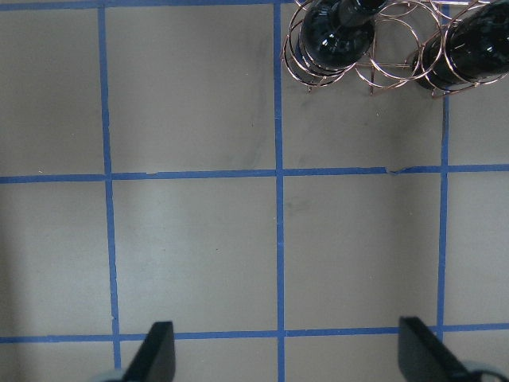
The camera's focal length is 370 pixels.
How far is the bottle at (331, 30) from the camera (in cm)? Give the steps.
Actual size ≈ 6.8 cm
Edge pixels: (303, 21), (370, 44)
Size in the image = sqrt((370 - 303)^2 + (44 - 21)^2) = 71 px
Depth = focal length * actual size / size in the image = 370 * 6.8 / 71 = 35.4 cm
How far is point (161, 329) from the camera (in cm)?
13.5
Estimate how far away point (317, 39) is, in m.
0.349
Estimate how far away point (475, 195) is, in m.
0.533
